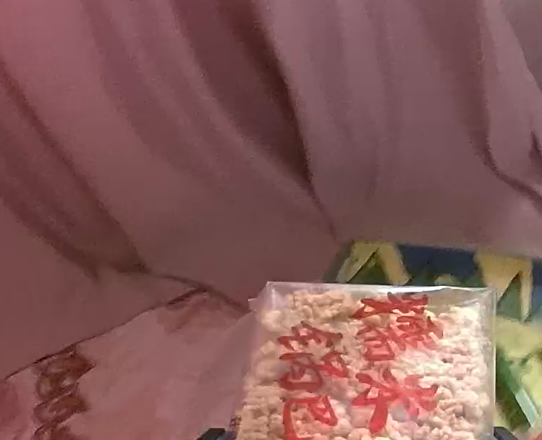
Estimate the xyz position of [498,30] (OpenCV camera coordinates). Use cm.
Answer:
(23.5, -21.5, 52.1)

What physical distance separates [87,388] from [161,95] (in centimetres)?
27.8

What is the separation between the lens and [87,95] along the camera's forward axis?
0.455 m

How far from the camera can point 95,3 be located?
44.5 centimetres

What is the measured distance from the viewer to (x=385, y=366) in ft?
0.481

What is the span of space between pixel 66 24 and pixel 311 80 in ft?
0.812

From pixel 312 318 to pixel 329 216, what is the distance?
18.34 inches

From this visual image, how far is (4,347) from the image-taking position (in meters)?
0.423

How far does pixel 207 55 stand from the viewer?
52.6cm

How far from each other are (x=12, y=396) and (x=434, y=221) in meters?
0.480

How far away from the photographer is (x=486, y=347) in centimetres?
14.7

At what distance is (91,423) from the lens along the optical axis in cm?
35.0

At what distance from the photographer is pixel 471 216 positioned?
23.35 inches

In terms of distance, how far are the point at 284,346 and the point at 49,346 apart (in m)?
0.344

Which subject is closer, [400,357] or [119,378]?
[400,357]

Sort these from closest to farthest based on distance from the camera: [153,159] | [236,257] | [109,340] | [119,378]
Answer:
[119,378], [109,340], [153,159], [236,257]

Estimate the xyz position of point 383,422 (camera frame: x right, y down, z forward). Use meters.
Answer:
(0.029, 0.054, 0.134)

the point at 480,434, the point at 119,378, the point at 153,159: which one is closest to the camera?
the point at 480,434

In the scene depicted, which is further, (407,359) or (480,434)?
(407,359)

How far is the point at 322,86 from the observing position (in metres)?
0.551

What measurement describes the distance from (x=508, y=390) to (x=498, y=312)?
0.110m

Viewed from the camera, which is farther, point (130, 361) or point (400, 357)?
point (130, 361)

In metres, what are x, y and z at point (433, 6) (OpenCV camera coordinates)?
(0.170, -0.244, 0.550)
